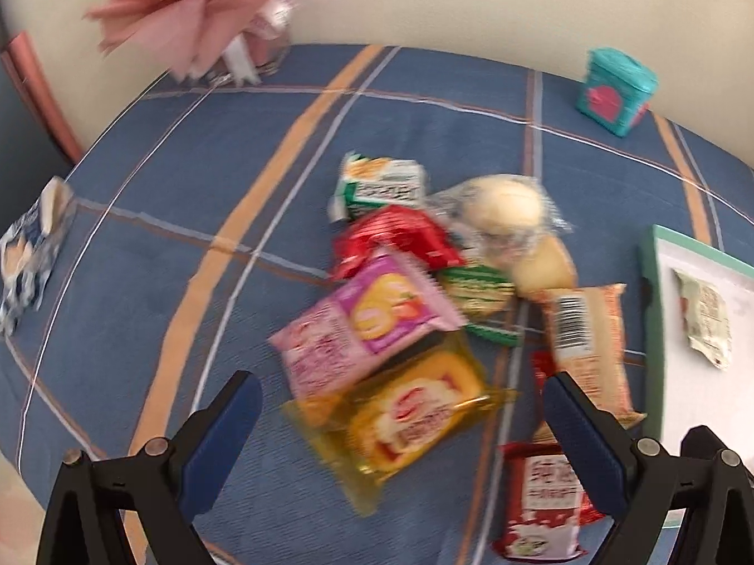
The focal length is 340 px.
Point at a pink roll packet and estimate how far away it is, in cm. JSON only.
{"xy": [390, 306], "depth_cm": 17.4}
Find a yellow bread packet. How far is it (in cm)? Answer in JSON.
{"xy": [393, 416], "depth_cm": 15.3}
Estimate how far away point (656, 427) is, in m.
0.16
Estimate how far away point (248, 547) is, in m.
0.15
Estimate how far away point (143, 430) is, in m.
0.18
